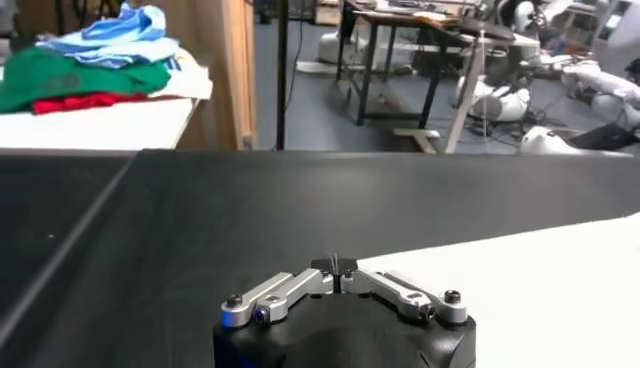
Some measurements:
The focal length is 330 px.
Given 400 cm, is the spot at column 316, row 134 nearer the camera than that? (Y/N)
Y

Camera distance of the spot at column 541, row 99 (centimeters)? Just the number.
264.4

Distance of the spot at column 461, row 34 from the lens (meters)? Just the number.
1.443

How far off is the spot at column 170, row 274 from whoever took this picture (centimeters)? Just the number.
31.7

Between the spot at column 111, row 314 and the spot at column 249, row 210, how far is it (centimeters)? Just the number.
17.2

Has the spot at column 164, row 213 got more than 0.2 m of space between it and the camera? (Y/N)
Y

